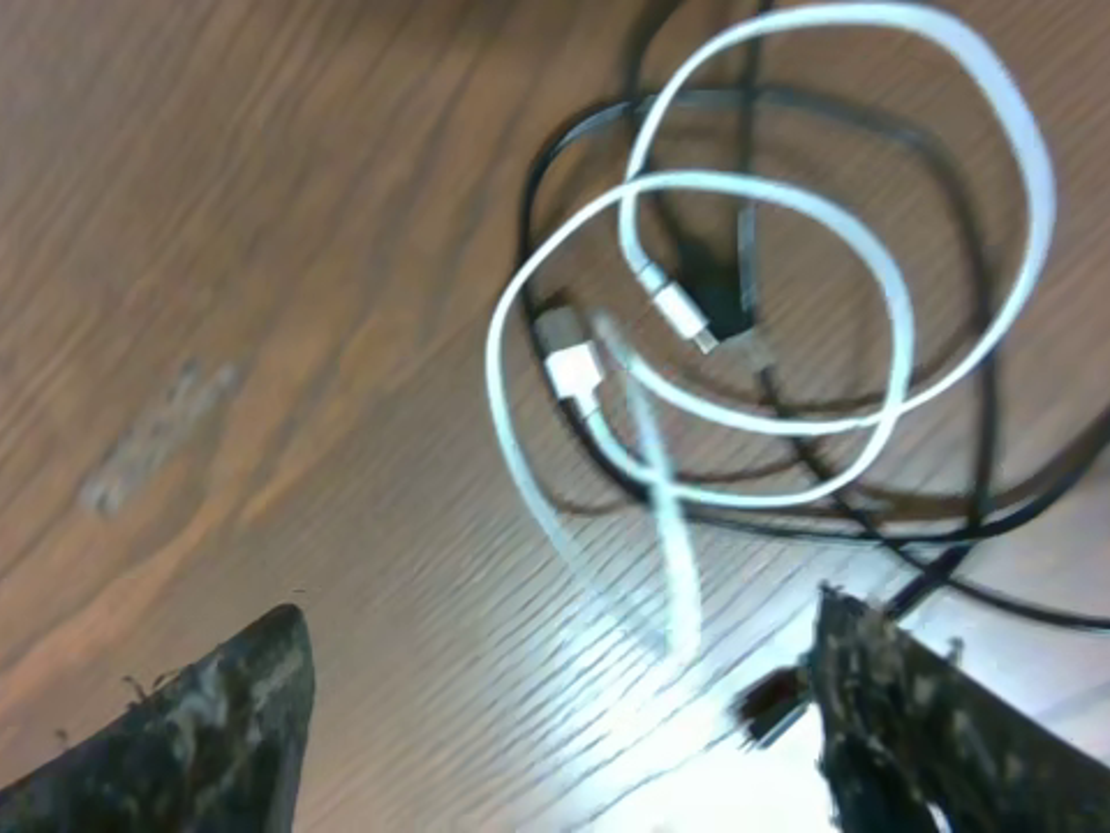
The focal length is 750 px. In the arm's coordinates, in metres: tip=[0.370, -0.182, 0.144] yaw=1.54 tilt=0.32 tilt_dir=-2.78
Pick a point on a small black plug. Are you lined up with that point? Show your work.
Small black plug: at (761, 709)
Going straight down, the gripper lands at: (608, 458)
Gap right in the image ≈ 0.054 m
Gap up in the image ≈ -0.087 m
Image right, in the arm's axes = (cos(yaw), sin(yaw)) = (cos(1.54), sin(1.54)) = (0.031, 1.000)
Image up, in the arm's axes = (-sin(yaw), cos(yaw)) = (-1.000, 0.031)
Move = gap right × image right + gap up × image up = 0.054 × (0.031, 1.000) + (-0.087) × (-1.000, 0.031) = (0.089, 0.051) m
New position = tip + move = (0.370, -0.182) + (0.089, 0.051) = (0.459, -0.131) m
Length of the move = √(0.089² + 0.051²) = 0.103 m
Lined up (within 0.02 m)? 0.103 ≥ 0.02, so no
